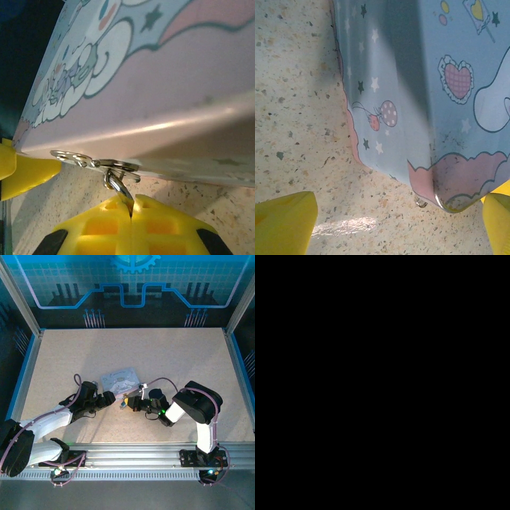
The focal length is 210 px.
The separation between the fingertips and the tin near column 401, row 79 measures 54 millimeters.
